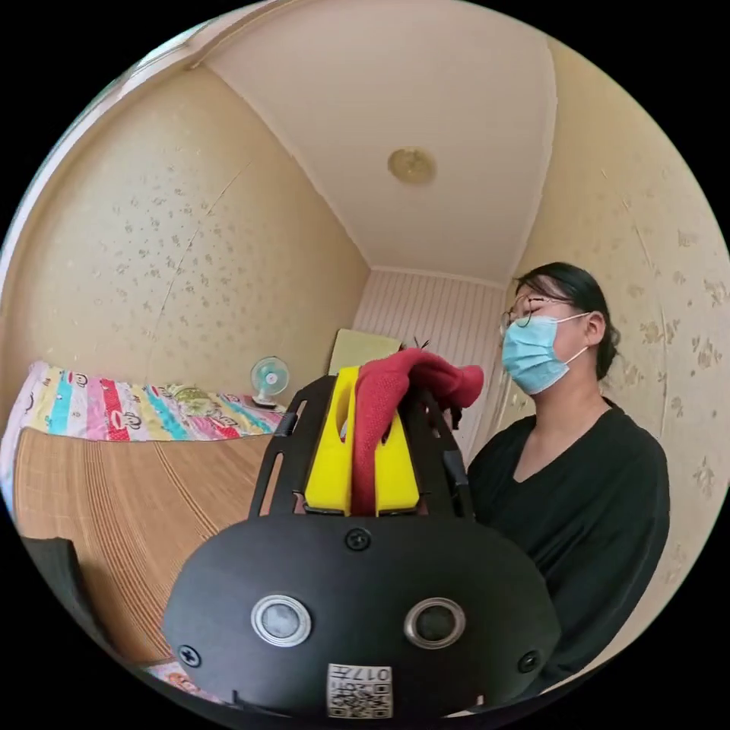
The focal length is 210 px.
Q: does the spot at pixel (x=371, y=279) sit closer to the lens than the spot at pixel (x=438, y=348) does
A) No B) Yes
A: A
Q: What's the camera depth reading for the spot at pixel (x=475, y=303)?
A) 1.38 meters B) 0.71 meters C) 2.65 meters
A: C
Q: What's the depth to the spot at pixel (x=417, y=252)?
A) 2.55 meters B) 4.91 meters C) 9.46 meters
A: A
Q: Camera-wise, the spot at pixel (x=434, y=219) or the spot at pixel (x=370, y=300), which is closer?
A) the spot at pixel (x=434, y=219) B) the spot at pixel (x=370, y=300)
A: A
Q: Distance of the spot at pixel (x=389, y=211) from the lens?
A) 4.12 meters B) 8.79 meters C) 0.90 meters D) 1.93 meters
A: D
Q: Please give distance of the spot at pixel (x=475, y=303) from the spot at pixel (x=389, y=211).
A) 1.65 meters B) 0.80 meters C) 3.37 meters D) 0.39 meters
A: A
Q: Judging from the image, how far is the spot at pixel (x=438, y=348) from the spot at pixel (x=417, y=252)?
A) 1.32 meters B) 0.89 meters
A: A
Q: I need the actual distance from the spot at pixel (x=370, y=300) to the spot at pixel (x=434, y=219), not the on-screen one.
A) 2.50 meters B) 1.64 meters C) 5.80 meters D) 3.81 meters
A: B
